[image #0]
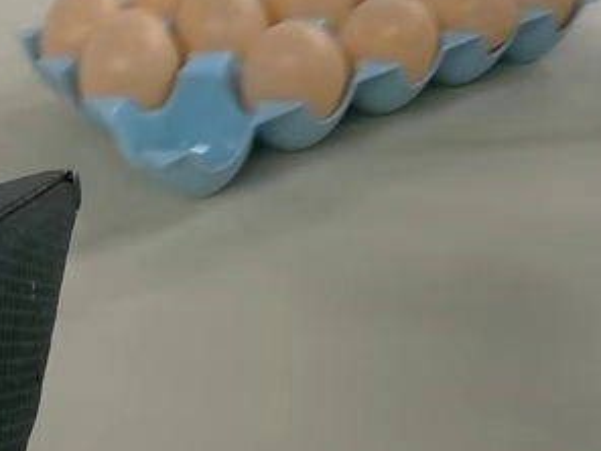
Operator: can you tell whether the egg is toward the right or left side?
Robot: Left.
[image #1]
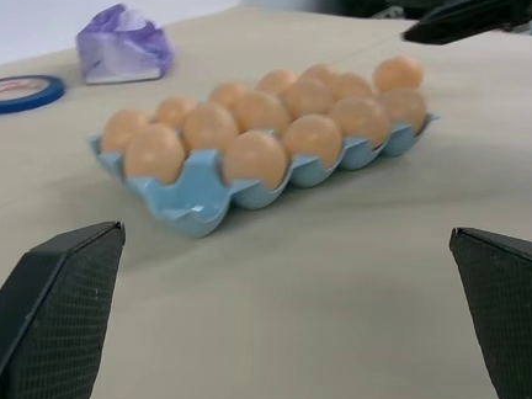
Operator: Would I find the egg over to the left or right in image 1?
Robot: Left.
